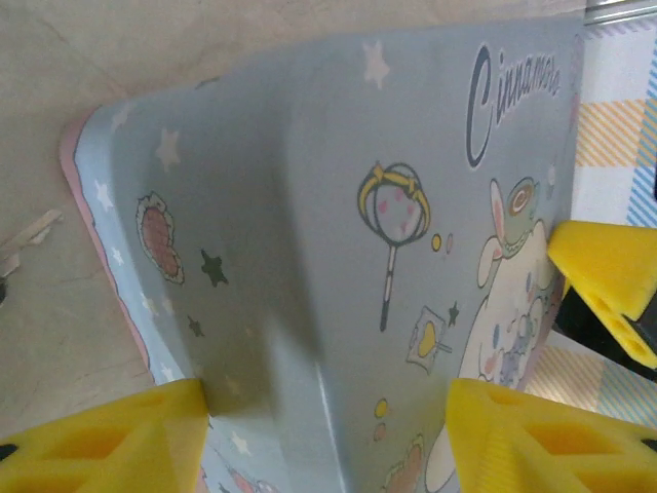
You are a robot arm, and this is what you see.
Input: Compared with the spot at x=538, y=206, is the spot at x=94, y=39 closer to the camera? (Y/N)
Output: Y
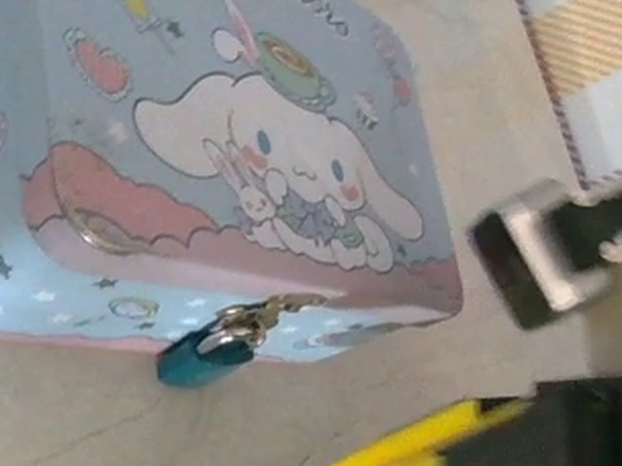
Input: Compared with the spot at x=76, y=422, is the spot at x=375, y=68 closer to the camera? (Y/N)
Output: N
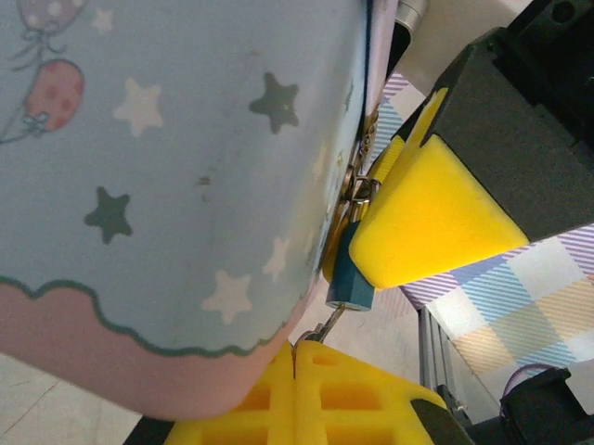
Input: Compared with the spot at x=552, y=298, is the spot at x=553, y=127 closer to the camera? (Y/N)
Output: Y
